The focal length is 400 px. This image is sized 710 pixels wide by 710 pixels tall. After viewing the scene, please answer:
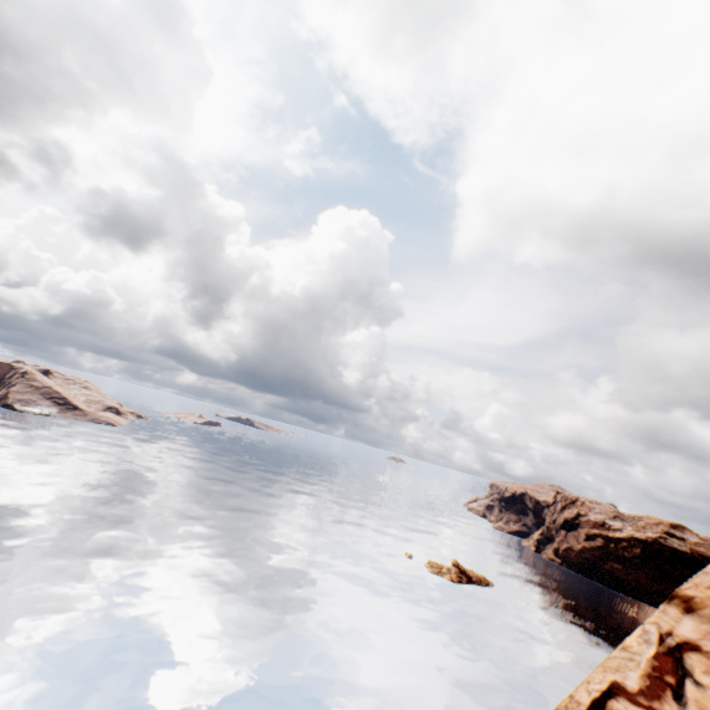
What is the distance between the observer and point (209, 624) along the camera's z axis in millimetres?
32202

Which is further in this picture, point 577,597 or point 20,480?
point 577,597

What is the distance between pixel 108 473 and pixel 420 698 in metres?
59.2

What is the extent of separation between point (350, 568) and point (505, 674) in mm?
21344

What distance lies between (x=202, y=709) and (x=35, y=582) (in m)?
18.0

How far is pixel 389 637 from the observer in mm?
38208

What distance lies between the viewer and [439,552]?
2893 inches

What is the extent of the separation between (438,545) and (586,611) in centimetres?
2503

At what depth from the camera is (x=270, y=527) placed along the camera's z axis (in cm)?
6121

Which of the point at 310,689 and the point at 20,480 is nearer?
the point at 310,689

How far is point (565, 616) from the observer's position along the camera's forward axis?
57.7 meters

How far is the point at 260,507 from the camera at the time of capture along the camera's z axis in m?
70.9

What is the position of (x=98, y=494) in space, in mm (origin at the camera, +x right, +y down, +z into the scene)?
(-35656, 19432, 55150)

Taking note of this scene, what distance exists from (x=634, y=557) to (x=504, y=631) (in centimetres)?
4652

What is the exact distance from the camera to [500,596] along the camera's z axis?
58546 mm

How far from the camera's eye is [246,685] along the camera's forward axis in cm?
2671

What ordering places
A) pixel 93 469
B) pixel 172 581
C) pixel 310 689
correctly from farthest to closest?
1. pixel 93 469
2. pixel 172 581
3. pixel 310 689

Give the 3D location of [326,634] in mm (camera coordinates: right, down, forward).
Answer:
(-2580, 24402, 35502)

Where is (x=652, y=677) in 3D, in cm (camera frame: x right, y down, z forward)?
(2318, 2525, 3264)

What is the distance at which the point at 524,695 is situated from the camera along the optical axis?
34.7 meters

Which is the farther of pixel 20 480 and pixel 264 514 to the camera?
pixel 264 514

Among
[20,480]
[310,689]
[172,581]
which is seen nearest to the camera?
[310,689]

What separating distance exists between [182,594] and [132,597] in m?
4.10
